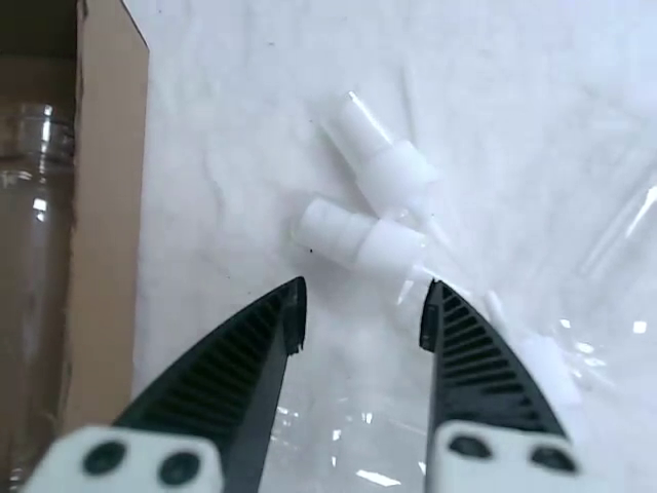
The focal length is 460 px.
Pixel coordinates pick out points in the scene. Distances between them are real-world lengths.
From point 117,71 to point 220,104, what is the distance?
44mm

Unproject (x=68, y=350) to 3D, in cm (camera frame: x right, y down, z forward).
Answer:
(-6.4, 2.5, 11.0)

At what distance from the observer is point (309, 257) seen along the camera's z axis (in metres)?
0.169

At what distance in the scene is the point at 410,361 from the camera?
0.166m

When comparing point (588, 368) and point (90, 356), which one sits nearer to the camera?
point (90, 356)

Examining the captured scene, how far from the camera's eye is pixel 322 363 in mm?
164

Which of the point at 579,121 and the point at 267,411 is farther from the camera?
the point at 579,121

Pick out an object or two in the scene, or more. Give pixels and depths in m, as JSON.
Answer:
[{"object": "brown box wall", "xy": [104, 205], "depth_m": 0.129}]

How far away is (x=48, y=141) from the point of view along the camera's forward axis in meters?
0.164

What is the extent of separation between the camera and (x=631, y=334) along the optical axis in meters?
0.172

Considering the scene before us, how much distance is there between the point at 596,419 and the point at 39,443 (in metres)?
0.189

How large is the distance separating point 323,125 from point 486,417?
0.407 ft

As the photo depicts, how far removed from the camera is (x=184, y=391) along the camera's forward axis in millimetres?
93

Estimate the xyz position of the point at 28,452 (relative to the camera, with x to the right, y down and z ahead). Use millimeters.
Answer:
(-99, 66, 148)

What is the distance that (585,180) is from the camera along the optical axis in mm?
181

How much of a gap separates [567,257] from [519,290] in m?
0.023

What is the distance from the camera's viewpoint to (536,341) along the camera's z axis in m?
0.162
